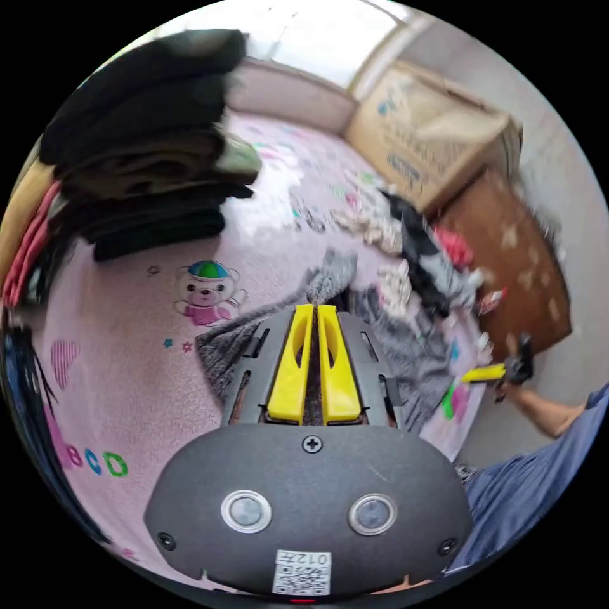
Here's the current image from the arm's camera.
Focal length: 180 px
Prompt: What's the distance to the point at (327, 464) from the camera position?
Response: It's 0.041m away.

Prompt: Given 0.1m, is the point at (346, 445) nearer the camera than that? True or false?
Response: true

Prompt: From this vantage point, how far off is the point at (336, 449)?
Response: Close to 0.045m.

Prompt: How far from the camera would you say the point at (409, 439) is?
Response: It's 0.046m away.

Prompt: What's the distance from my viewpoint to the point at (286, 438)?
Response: About 0.048m from the camera.

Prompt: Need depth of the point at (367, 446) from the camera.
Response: Estimated at 0.045m.

